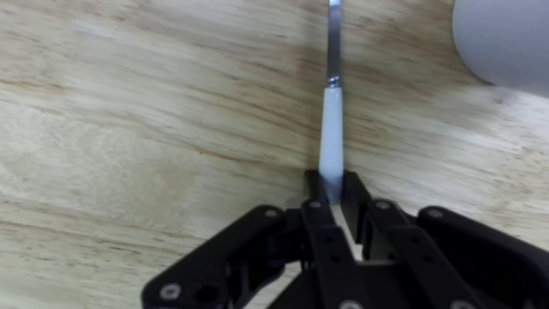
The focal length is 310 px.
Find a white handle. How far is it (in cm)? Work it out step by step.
Location: (330, 164)
Endpoints: (320, 145), (342, 145)
Size in pixels = 342 - 320 = 22 px
Actual size ~ 1.1 cm
Distance = focal length * actual size / size in pixels = 310 * 1.1 / 22 = 15.5 cm
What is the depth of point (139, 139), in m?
0.160
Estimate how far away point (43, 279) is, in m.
0.187
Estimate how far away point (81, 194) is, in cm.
16.9
